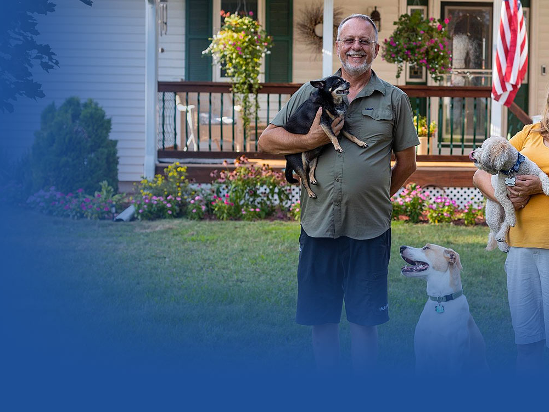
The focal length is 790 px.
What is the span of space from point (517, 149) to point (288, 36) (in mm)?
8937

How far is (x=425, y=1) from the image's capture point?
12308 millimetres

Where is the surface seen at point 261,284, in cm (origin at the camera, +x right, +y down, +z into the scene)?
(-10, 63, 634)

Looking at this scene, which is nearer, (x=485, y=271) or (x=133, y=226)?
(x=485, y=271)

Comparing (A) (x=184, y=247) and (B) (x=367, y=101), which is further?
(A) (x=184, y=247)

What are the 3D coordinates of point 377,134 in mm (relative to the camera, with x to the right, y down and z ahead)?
(468, -322, 3598)

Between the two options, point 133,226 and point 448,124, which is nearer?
point 133,226

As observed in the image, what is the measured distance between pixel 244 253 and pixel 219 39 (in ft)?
12.9

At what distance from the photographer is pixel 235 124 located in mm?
10932

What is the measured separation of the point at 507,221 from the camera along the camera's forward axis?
3.56 meters

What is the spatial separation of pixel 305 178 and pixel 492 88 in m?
6.35

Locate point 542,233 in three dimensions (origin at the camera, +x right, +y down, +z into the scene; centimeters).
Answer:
(116, 12, 348)

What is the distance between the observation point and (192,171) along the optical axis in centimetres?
1039

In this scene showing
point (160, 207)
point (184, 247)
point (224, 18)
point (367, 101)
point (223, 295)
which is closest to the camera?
point (367, 101)

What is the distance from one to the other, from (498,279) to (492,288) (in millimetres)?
293

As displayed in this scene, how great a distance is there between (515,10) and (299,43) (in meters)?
3.87

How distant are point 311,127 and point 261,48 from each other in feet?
23.3

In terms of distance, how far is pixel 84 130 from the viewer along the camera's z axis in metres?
10.6

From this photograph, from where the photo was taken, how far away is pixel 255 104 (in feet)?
34.5

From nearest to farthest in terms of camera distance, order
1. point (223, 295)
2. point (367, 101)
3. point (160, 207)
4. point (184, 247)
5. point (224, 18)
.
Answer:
point (367, 101) < point (223, 295) < point (184, 247) < point (160, 207) < point (224, 18)

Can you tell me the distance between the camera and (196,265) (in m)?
7.02

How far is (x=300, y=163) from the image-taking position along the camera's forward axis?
3720 millimetres

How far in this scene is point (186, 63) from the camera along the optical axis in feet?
39.7
